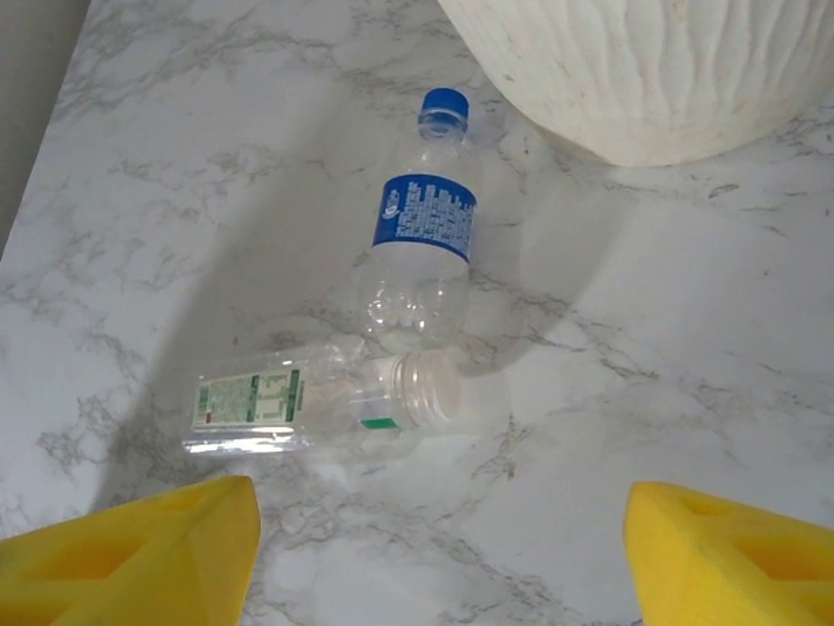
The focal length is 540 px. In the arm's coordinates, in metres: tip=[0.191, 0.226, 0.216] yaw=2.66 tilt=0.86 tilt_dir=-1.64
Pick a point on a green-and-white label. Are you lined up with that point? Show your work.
Green-and-white label: pixel (253, 398)
Spot straight below the gripper: (617, 500)
Gap right in the picture ≈ -0.181 m
Gap up in the picture ≈ 0.051 m
Picture right, in the arm's axes = (cos(yaw), sin(yaw)) = (cos(2.66), sin(2.66)) = (-0.886, 0.463)
Picture up, in the arm's axes = (-sin(yaw), cos(yaw)) = (-0.463, -0.886)
Move = gap right * picture right + gap up * picture up = -0.181 * (-0.886, 0.463) + 0.051 * (-0.463, -0.886) = (0.137, -0.129) m
Goal = tip + move = (0.191, 0.226) + (0.137, -0.129) = (0.328, 0.097) m
Distance to move = sqrt(0.137^2 + (-0.129)^2) = 0.188 m
Lined up (within 0.02 m)? 0.188 >= 0.02, so no
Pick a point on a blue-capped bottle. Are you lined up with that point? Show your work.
Blue-capped bottle: pixel (423, 235)
Spot straight below the gripper: (617, 500)
Gap right in the picture ≈ -0.079 m
Gap up in the picture ≈ 0.135 m
Picture right, in the arm's axes = (cos(yaw), sin(yaw)) = (cos(2.66), sin(2.66)) = (-0.886, 0.463)
Picture up, in the arm's axes = (-sin(yaw), cos(yaw)) = (-0.463, -0.886)
Move = gap right * picture right + gap up * picture up = -0.079 * (-0.886, 0.463) + 0.135 * (-0.463, -0.886) = (0.007, -0.156) m
Goal = tip + move = (0.191, 0.226) + (0.007, -0.156) = (0.198, 0.070) m
Distance to move = sqrt(0.007^2 + (-0.156)^2) = 0.156 m
Lined up (within 0.02 m)? 0.156 >= 0.02, so no
